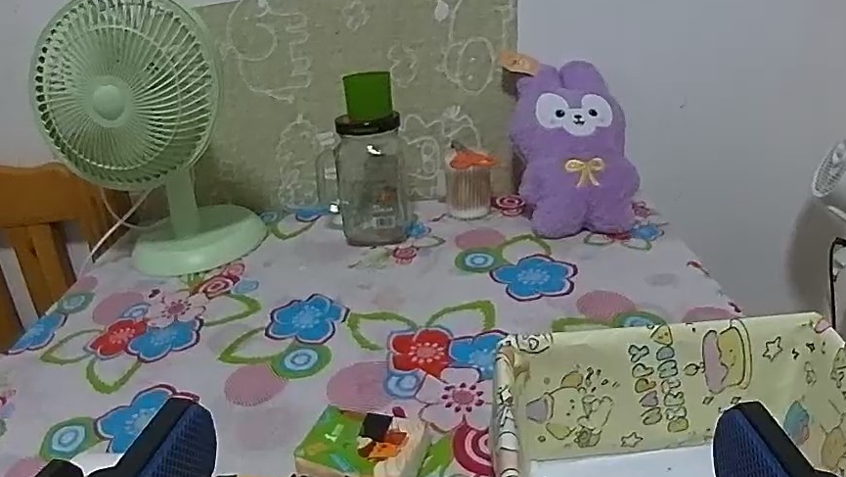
Is the purple plush rabbit narrow enough to fit between the fingers when they open to 27 cm? Answer yes or no.
=> Yes.
is the purple plush rabbit farther from the camera than the yellow paper-covered box located at (601, 392) or closer? one word please
=> Farther.
Assuming the purple plush rabbit stays put, should the yellow paper-covered box located at (601, 392) be carried down or up in the picture to reach it?
=> Up.
